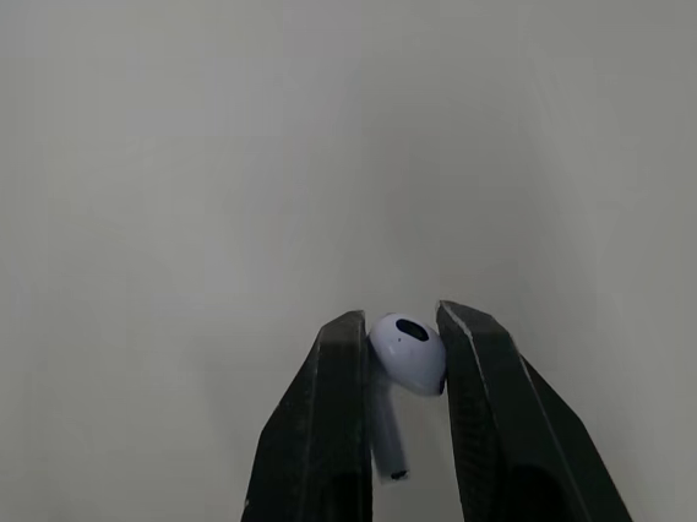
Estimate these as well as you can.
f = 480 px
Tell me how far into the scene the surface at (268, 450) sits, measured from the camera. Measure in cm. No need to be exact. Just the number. 6
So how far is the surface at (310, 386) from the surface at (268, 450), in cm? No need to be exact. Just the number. 1
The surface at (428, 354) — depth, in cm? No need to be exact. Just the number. 8
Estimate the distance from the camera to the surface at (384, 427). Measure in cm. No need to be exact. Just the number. 9
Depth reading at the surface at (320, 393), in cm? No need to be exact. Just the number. 7
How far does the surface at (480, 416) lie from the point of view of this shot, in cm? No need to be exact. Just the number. 7
